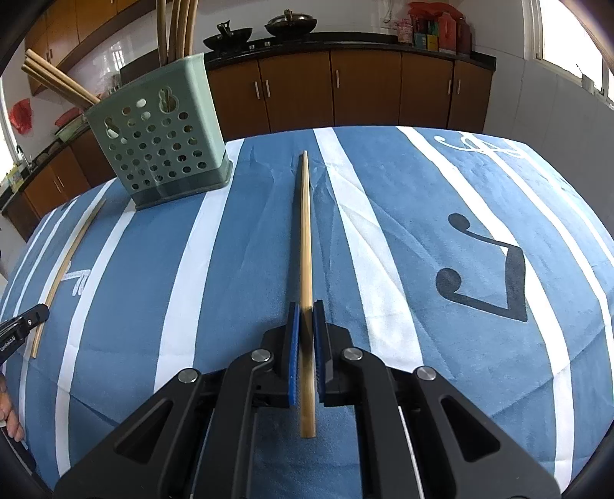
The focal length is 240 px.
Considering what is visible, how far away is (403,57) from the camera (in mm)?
949

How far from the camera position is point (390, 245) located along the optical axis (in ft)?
0.56

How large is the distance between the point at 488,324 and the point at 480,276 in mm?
39

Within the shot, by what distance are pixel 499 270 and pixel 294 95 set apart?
4.435 feet

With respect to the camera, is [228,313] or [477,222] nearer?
[228,313]

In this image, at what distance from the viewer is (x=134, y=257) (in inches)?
7.38

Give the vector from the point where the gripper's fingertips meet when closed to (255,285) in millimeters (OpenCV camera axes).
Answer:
(-36, -12, 28)

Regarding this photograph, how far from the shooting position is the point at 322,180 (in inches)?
9.10

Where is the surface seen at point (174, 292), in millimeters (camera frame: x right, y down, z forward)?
(-101, 32, 158)

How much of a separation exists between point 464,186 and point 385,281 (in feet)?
0.55

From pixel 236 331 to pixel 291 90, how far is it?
4.455ft

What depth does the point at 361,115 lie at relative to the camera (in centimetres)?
125.7

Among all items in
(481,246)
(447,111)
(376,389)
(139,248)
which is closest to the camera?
(376,389)

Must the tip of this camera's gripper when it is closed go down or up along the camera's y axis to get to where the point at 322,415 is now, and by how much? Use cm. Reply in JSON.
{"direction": "down", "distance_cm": 4.9}

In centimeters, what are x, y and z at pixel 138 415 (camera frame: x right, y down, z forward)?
(-5.0, 5.0, 4.4)

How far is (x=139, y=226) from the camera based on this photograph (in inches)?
8.61

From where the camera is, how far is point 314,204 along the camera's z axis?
207mm

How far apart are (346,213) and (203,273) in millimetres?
125

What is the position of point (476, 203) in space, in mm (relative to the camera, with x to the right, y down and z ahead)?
(175, -48, 196)

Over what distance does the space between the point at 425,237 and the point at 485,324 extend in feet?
0.27

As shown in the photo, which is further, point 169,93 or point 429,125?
point 429,125

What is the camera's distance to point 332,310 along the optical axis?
0.14 metres

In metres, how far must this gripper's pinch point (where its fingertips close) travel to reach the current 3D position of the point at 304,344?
0.02

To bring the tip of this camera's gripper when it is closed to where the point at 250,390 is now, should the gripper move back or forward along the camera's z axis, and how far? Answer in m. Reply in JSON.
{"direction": "back", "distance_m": 0.067}

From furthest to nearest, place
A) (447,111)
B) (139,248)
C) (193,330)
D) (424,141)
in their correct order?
(447,111), (424,141), (139,248), (193,330)

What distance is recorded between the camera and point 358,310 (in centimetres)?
13.8
